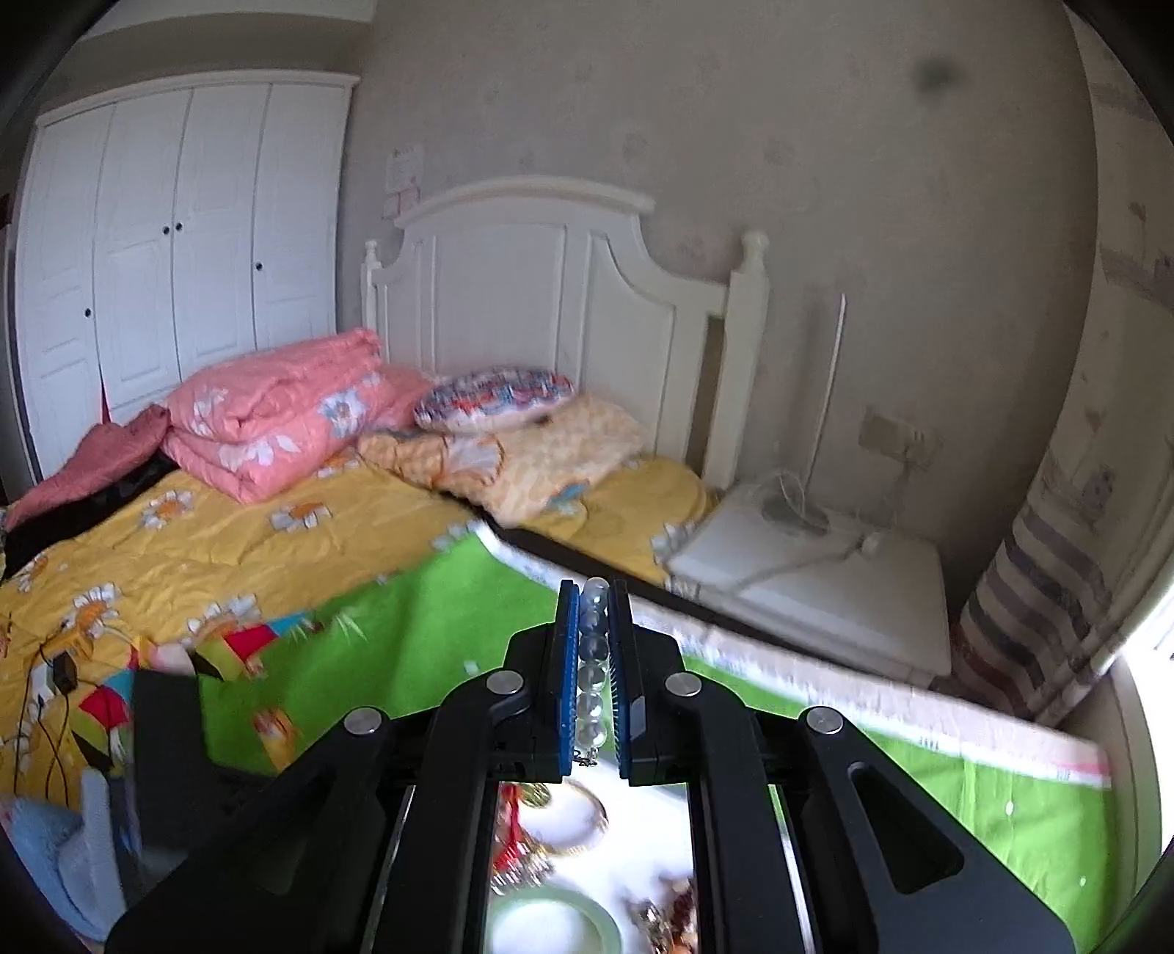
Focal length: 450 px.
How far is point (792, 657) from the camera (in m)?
0.36
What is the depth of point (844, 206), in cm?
68.7
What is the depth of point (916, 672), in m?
0.51
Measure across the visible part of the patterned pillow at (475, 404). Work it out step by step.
Physical size ≈ 37.6 cm
Opposite edges: (414, 416), (573, 385)
Apparent size = sqrt((573 - 414)^2 + (416 - 385)^2) = 162 px
